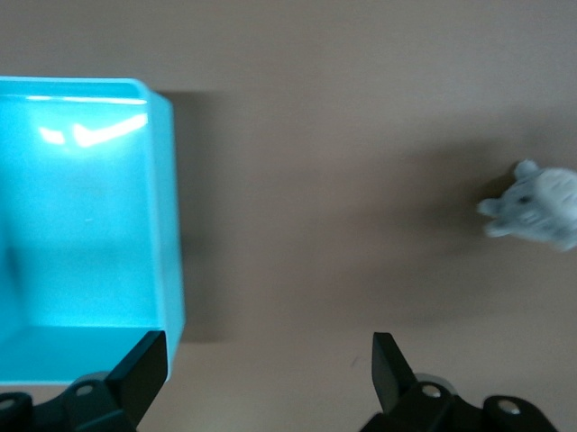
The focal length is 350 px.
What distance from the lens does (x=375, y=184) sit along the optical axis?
43.6 centimetres

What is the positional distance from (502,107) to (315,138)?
226 mm

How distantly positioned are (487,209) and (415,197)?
84 millimetres

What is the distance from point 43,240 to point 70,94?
191mm

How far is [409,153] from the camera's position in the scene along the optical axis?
1.401 ft

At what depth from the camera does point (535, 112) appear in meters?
0.417

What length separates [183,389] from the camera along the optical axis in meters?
0.510

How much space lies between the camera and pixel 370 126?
16.42 inches

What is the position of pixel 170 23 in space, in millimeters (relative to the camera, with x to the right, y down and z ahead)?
(-132, -216, 381)

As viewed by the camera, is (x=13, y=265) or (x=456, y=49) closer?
(x=456, y=49)

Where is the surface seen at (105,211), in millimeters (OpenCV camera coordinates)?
(-234, -10, 436)

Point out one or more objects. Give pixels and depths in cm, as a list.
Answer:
- blue container (82, 207): 43.4 cm
- toy (538, 205): 37.5 cm

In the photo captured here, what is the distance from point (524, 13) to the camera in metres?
0.388

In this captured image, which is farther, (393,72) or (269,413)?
(269,413)

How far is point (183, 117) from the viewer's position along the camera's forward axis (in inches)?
16.02

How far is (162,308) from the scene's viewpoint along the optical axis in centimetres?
36.4

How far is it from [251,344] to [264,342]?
0.063ft

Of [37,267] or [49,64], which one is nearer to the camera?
[49,64]
